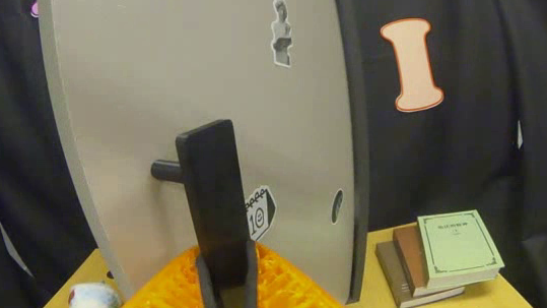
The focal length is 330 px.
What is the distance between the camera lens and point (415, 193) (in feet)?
2.13

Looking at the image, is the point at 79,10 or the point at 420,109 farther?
the point at 420,109

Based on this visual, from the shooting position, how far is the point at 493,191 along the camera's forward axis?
1.931 ft

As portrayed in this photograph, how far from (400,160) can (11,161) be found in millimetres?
767

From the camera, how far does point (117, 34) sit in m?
0.09

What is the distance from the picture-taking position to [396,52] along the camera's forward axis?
0.55 meters

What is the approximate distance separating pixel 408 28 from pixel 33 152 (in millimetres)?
755

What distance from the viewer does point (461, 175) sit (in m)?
0.62

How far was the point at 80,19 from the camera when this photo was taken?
7.8 cm

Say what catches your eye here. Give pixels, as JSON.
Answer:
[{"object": "door handle", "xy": [211, 199]}]

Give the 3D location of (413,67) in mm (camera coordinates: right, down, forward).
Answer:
(275, -177, 564)

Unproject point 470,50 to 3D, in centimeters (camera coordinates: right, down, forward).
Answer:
(41.4, -21.9, 54.7)

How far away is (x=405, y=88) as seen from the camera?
57.6 cm

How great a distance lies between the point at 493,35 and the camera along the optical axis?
1.649ft

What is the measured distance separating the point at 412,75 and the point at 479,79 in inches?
6.24

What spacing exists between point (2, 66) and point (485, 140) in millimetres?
965
